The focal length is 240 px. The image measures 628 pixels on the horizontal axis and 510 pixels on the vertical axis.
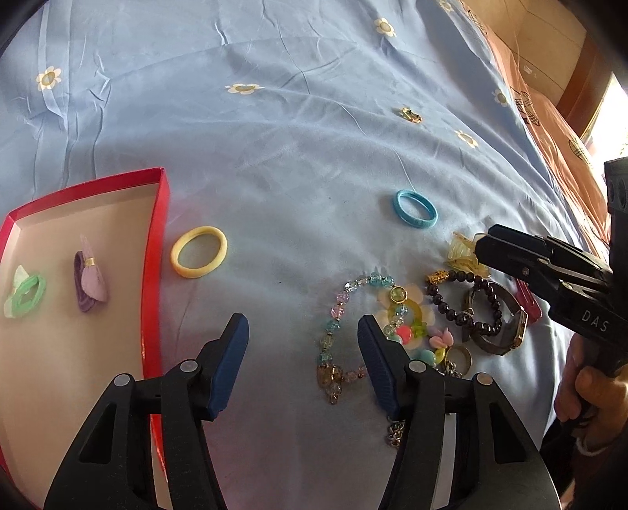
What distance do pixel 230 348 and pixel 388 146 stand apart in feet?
0.69

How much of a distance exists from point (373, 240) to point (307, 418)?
0.399 ft

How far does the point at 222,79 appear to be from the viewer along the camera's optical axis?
25.3cm

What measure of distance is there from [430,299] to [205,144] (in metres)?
0.22

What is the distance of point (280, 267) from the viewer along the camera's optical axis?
14.8cm

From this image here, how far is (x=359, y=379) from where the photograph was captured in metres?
0.12

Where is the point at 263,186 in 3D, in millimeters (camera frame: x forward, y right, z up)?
(178, -30, 55)

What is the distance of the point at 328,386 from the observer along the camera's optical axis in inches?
4.52

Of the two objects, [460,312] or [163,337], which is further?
[460,312]

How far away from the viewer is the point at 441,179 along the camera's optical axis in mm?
195

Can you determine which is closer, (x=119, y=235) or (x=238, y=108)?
(x=119, y=235)

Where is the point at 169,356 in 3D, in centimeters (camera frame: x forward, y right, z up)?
(11.3, -7.5, -5.5)

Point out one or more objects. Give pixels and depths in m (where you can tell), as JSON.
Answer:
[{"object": "green hair tie", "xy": [26, 296]}, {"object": "yellow hair tie", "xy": [199, 257]}, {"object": "pastel bead bracelet", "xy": [329, 337]}, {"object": "red box", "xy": [155, 251], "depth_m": 0.129}, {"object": "purple hair tie", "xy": [89, 281]}]

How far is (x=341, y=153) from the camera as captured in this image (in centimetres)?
19.5

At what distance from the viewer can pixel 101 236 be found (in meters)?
0.14

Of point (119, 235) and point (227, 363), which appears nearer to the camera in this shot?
point (227, 363)

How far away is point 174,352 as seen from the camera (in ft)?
0.38

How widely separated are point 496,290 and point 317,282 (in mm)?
148
